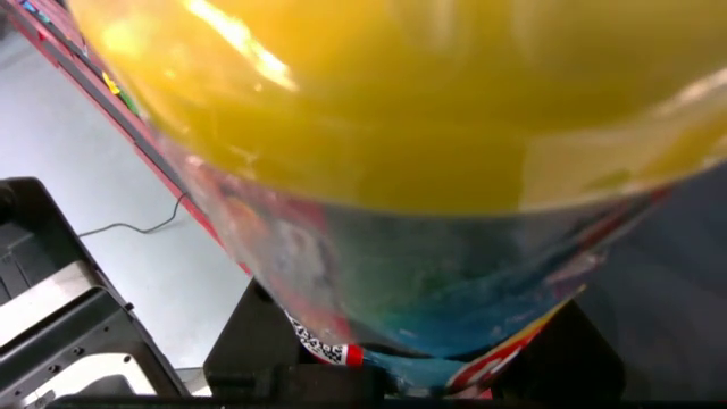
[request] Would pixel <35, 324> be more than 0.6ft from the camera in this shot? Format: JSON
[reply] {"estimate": true}
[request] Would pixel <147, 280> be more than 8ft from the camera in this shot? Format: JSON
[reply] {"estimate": false}
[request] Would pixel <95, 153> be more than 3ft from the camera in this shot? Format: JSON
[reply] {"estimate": true}
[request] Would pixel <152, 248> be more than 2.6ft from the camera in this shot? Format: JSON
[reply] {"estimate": true}
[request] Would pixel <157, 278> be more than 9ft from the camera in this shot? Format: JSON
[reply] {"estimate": false}
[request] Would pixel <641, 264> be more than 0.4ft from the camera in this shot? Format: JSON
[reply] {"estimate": true}
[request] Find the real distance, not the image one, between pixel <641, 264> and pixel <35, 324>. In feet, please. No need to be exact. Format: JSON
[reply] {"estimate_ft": 2}
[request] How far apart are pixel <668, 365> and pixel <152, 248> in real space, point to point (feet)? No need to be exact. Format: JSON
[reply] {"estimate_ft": 5}
